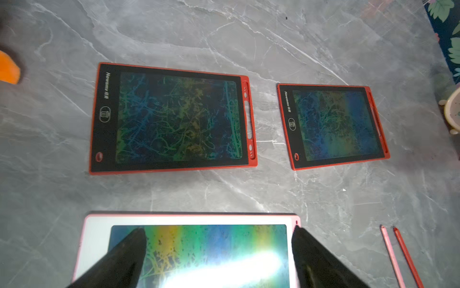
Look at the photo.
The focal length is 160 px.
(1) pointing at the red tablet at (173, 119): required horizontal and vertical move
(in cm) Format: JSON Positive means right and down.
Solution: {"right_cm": -7.5, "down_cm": -1.3}
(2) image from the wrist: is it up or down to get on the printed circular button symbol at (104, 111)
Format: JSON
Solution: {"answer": "up"}
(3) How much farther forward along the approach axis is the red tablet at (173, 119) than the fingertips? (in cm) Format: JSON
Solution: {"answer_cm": 15.9}
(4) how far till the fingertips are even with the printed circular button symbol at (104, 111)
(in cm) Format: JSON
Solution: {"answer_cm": 14.5}
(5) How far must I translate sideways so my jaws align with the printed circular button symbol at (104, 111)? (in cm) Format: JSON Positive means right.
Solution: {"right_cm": -15.9}
